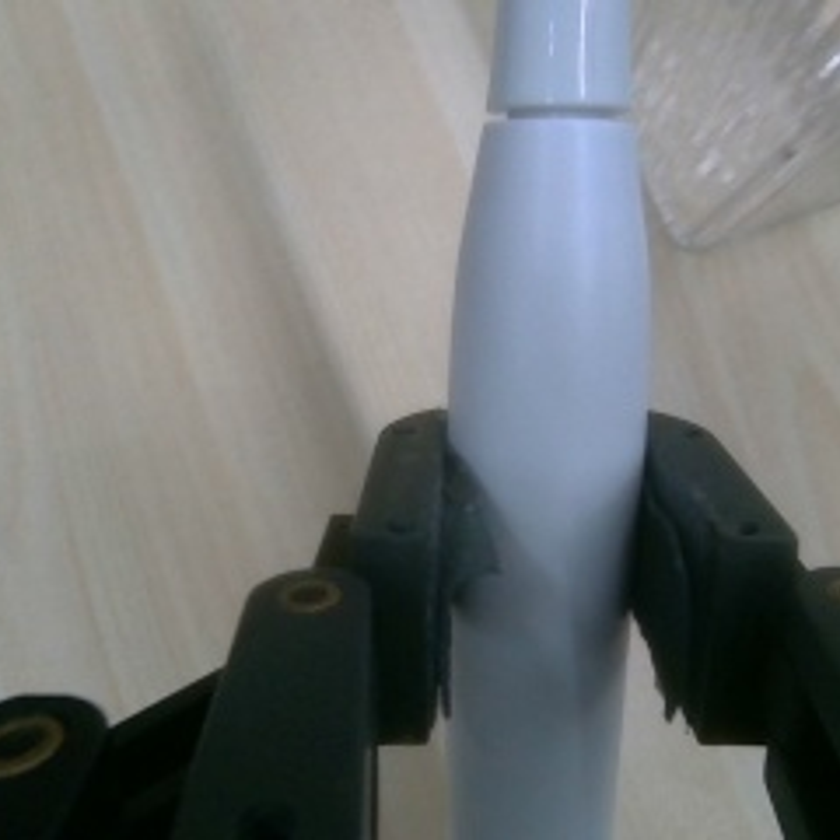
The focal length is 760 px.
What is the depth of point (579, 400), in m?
0.085
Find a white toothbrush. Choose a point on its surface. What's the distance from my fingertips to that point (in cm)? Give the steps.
Where the fingertips would meet: at (527, 464), depth ≈ 11.2 cm
White toothbrush: at (544, 404), depth ≈ 8.5 cm
Forward = object depth − fingertip depth = 8.5 − 11.2 = -2.7 cm
Right of the fingertips ≈ 0.0 cm
Down from the fingertips ≈ -0.8 cm
Distance = √(forward² + right² + down²) = √((-2.7)² + 0.0² + (-0.8)²) = 2.8 cm
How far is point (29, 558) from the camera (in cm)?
16.5
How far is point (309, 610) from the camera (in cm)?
6.7
